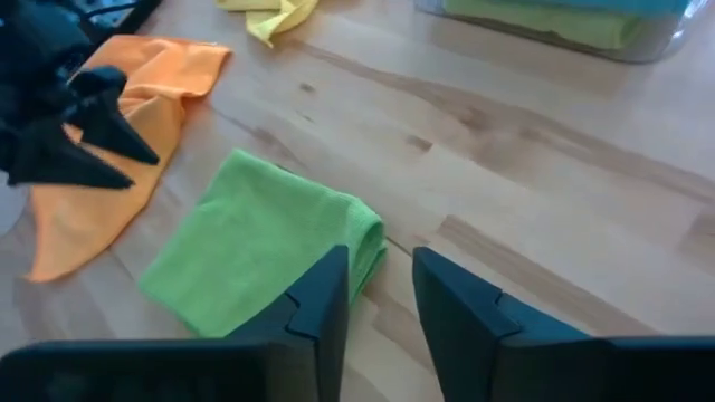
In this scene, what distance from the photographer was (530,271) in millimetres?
238

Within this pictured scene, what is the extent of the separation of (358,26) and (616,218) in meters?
0.299

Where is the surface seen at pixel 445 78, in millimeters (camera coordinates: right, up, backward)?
(80, 107, -320)

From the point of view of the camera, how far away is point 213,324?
0.959 feet

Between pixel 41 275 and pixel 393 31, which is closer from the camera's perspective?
pixel 393 31

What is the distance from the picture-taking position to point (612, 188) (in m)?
0.239

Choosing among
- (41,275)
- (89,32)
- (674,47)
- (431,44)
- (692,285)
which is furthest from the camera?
(89,32)

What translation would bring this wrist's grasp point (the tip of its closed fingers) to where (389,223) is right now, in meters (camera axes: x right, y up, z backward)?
(0.016, -0.001, -0.178)

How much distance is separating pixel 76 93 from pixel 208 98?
130 millimetres

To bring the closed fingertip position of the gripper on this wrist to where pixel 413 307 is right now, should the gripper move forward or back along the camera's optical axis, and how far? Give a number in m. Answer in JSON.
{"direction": "forward", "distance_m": 0.147}

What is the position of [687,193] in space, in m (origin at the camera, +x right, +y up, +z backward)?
(0.207, 0.004, -0.223)

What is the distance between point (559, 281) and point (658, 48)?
18.6cm

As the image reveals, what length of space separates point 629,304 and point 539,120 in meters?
0.140

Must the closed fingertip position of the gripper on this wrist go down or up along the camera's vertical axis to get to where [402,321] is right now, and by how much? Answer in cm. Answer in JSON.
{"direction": "down", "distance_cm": 6.7}

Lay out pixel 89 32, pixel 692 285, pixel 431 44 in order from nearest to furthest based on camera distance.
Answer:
pixel 692 285 < pixel 431 44 < pixel 89 32

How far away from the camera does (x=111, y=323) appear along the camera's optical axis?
34.9cm

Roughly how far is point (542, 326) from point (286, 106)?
351mm

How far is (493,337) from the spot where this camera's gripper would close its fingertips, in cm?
4.9

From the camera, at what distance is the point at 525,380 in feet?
0.176

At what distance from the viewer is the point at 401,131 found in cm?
31.5

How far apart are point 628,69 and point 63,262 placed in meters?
0.568

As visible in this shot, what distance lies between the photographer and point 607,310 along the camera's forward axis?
0.706 feet

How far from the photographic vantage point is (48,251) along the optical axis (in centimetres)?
41.3

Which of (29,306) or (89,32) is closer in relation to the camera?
(29,306)

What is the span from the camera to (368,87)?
0.347 m

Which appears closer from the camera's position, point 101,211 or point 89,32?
point 101,211

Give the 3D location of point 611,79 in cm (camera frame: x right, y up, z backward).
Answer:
(19.1, 8.9, -26.7)
